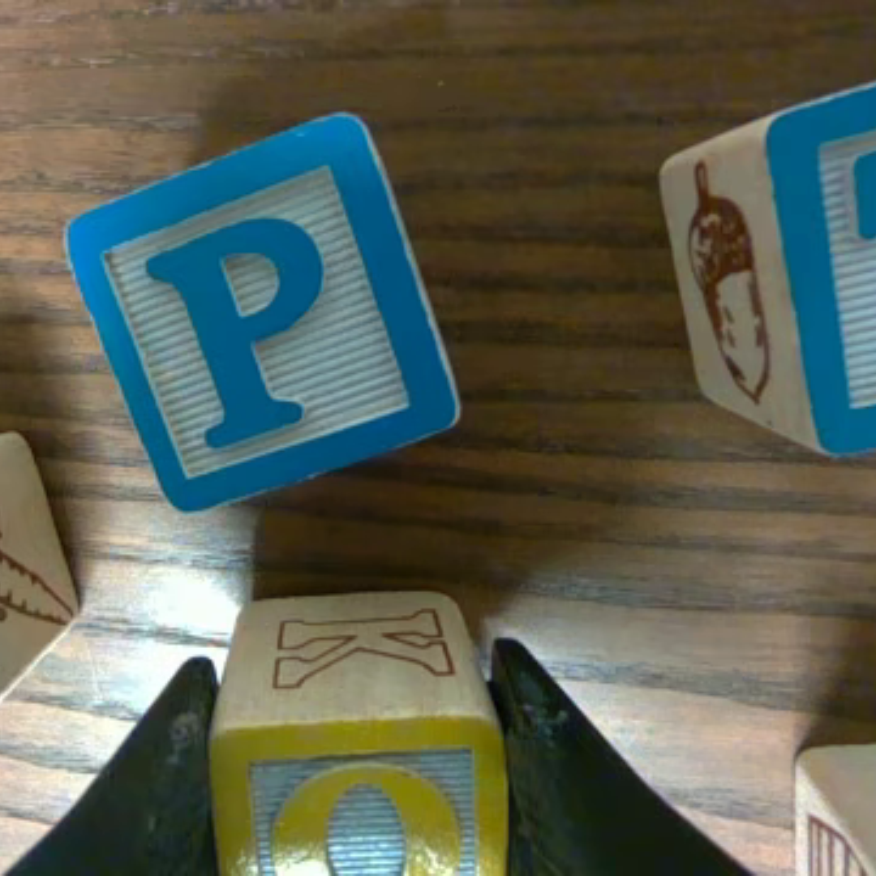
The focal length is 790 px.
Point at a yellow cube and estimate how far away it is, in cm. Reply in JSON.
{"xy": [356, 755], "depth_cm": 7.7}
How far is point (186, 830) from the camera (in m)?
0.07
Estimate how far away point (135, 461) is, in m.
0.11
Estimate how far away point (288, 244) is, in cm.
7.0
